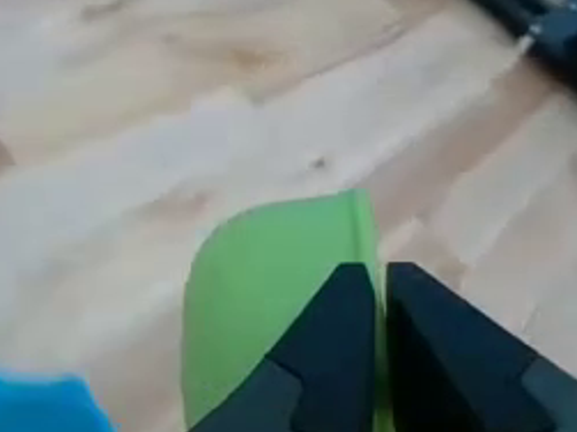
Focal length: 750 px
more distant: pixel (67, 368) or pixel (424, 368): pixel (67, 368)
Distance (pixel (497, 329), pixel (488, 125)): 52 cm
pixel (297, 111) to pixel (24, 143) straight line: 18 cm
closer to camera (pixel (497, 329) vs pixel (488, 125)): pixel (497, 329)
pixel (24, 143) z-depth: 38 cm
